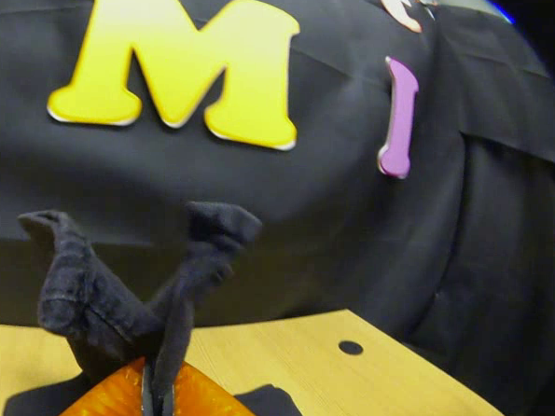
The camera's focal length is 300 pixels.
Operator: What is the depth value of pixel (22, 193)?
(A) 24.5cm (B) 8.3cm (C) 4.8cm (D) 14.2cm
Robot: (A) 24.5cm
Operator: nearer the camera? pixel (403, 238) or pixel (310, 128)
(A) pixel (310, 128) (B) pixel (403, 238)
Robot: (A) pixel (310, 128)
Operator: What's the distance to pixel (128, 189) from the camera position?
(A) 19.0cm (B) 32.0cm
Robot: (B) 32.0cm
